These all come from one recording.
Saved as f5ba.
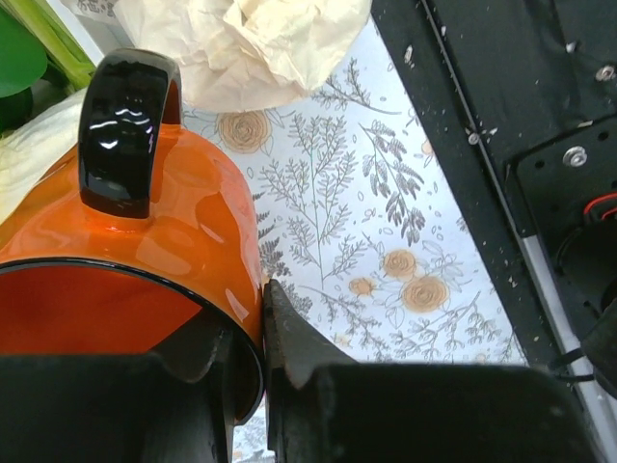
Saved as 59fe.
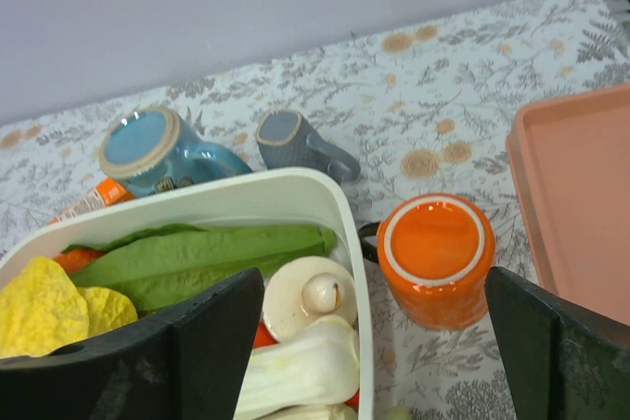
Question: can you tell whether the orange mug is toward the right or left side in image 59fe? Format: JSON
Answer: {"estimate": "right"}

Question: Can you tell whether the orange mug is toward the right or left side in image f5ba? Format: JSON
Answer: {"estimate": "left"}

